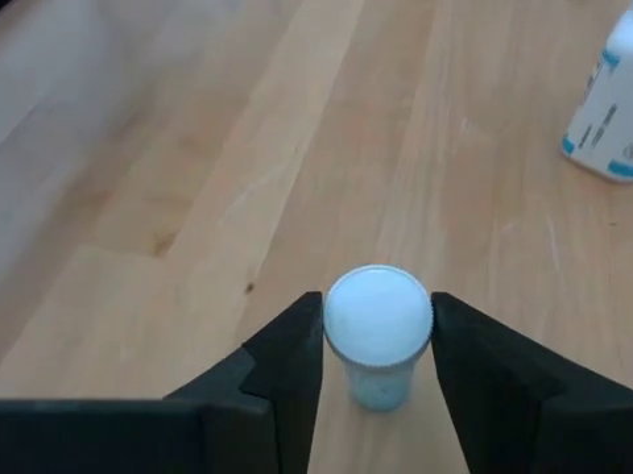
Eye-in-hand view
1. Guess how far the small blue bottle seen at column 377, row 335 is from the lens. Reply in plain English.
I'd estimate 0.100 metres.
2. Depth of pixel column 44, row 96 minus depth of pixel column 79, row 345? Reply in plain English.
By about 0.104 metres.
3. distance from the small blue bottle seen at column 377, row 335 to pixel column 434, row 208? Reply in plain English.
My estimate is 0.105 metres.
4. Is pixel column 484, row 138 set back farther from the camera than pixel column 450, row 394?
Yes
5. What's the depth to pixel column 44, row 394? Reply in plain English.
0.169 metres from the camera.
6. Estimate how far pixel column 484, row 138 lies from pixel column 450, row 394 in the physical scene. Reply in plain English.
Just about 0.156 metres.
